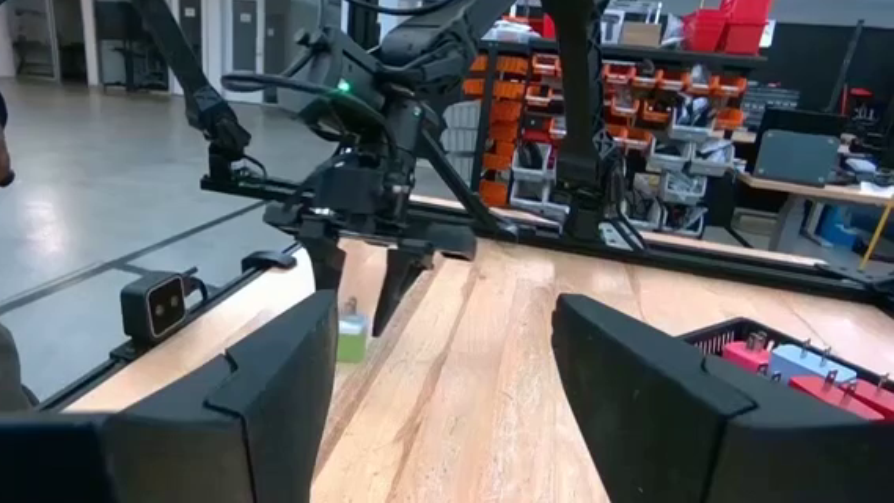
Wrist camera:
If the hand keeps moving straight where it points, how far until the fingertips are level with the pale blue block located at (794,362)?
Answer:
22 cm.
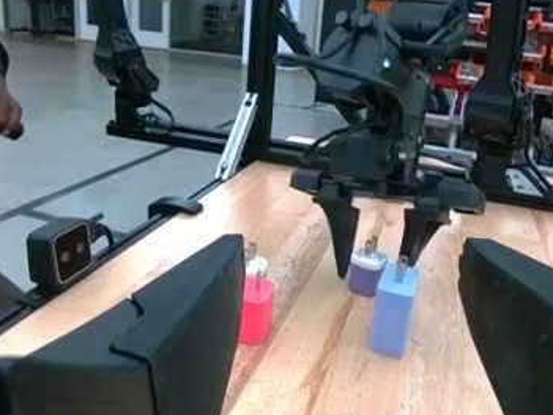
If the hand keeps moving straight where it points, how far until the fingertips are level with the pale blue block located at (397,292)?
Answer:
22 cm.
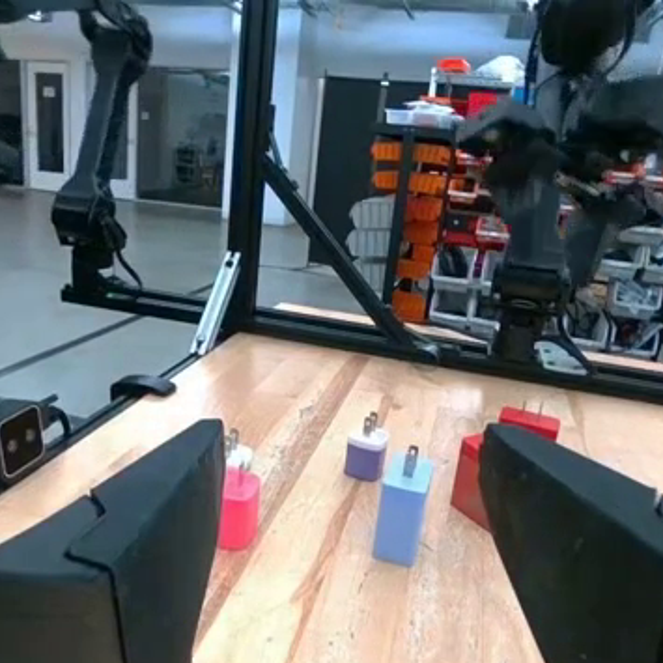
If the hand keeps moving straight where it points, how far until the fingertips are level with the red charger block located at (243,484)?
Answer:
24 cm.
